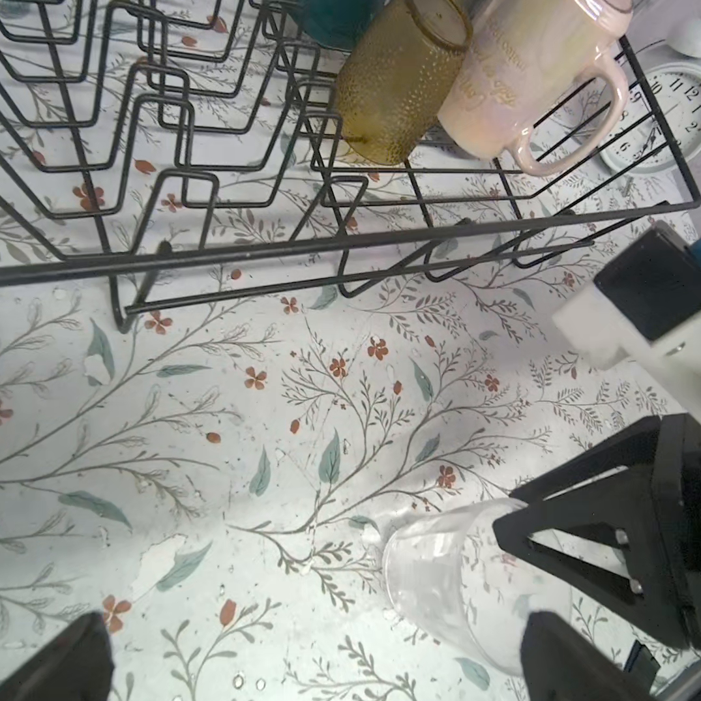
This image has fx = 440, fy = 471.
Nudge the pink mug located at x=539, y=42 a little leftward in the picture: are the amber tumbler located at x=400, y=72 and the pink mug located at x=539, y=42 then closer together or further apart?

Closer together

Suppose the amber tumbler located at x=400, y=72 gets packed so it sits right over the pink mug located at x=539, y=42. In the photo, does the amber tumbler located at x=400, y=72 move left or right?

Right

